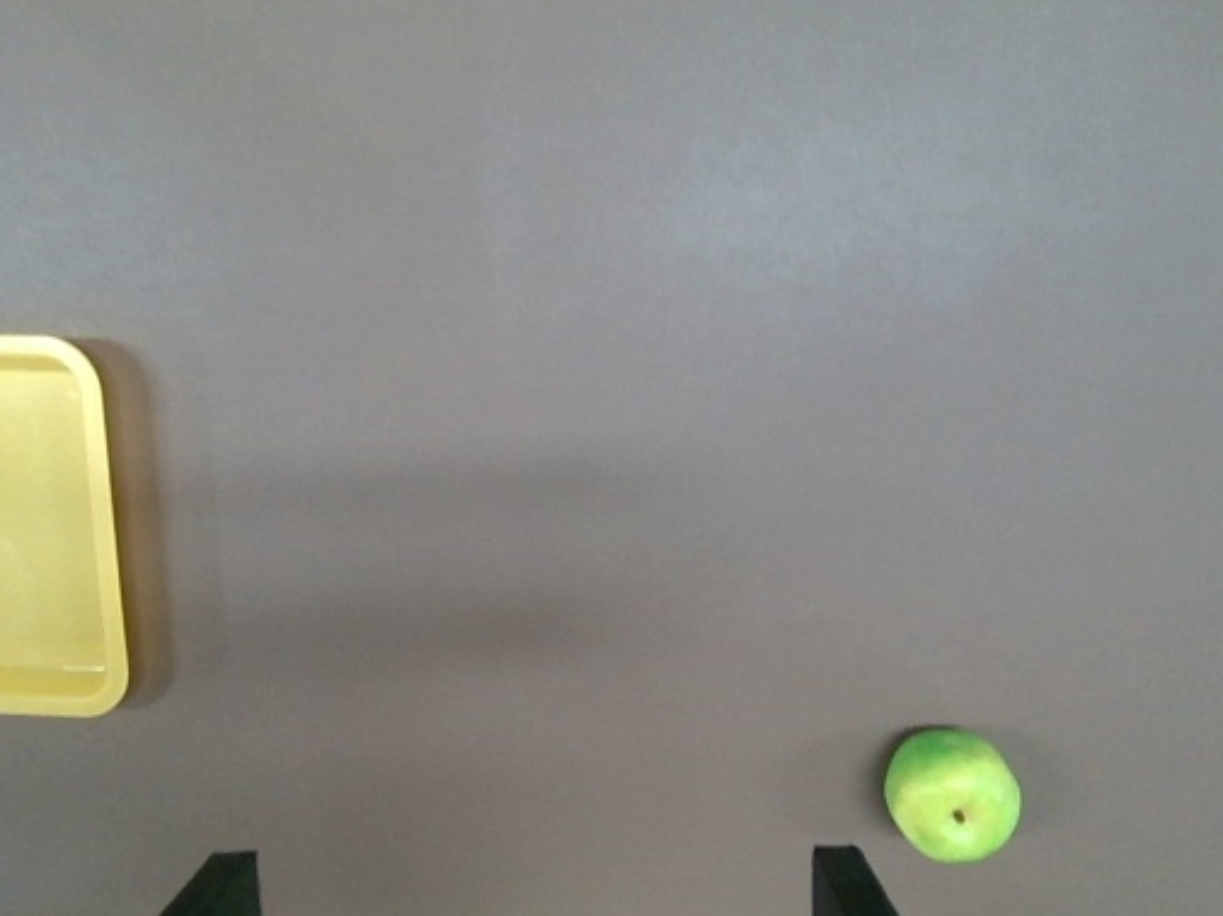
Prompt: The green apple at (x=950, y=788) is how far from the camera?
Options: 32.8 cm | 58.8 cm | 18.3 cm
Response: 58.8 cm

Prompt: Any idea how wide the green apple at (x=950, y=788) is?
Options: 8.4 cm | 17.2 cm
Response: 8.4 cm

